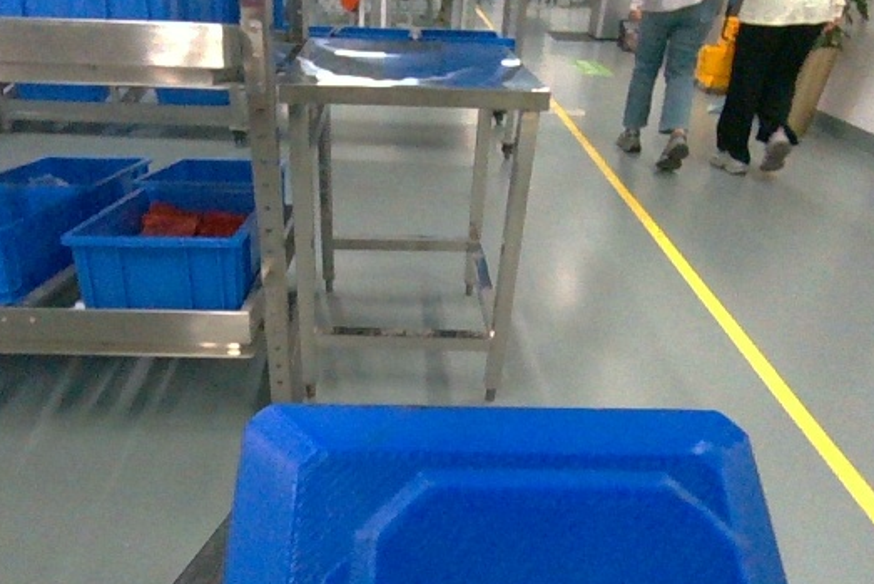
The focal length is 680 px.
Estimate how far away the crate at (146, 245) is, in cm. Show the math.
True size: about 37.2 cm
Endpoints: (65, 243), (256, 248)
Size in the image = sqrt((256 - 65)^2 + (248 - 243)^2) = 191 px
Depth = focal length * true size / size in the image = 680 * 37.2 / 191 = 132.4 cm
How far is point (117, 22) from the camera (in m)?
1.074
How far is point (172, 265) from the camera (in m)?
1.352
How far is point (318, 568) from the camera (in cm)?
6.3
